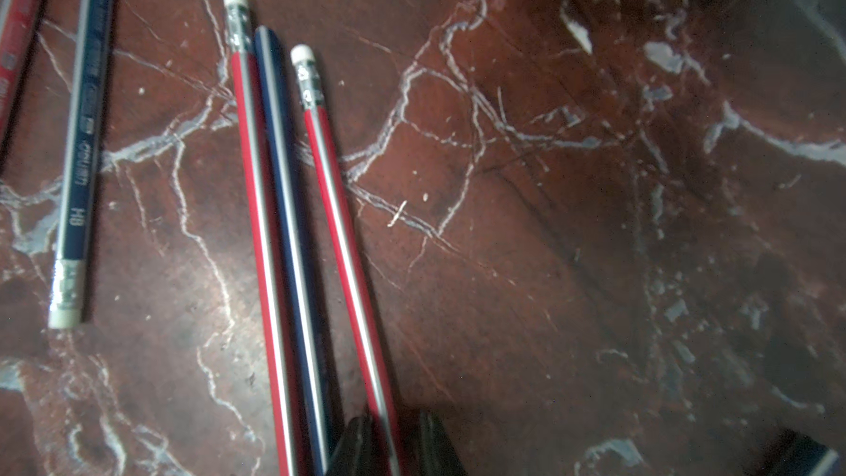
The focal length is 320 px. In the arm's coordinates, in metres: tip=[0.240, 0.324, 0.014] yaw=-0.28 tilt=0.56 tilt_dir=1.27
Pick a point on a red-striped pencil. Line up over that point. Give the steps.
Red-striped pencil: at (13, 32)
Where the gripper would land: (395, 431)
Error right in the image ≈ -0.125 m
Error up in the image ≈ 0.117 m
Image right, in the arm's axes = (cos(yaw), sin(yaw)) = (cos(-0.28), sin(-0.28)) = (0.961, -0.276)
Image up, in the arm's axes = (-sin(yaw), cos(yaw)) = (0.276, 0.961)
Move = error right × image right + error up × image up = -0.125 × (0.961, -0.276) + 0.117 × (0.276, 0.961) = (-0.088, 0.147) m
Goal = tip + move = (0.240, 0.324) + (-0.088, 0.147) = (0.152, 0.471) m
Distance to move = √((-0.088)² + 0.147²) = 0.171 m
Lined up to begin with (within 0.02 m)? 0.171 ≥ 0.02, so no
